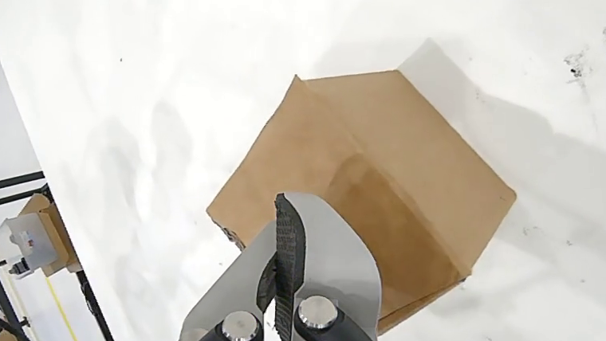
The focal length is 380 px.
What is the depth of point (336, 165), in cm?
12.9
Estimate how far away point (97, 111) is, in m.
0.373
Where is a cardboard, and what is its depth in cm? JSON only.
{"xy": [364, 143], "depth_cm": 12.4}
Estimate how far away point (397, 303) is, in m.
0.122
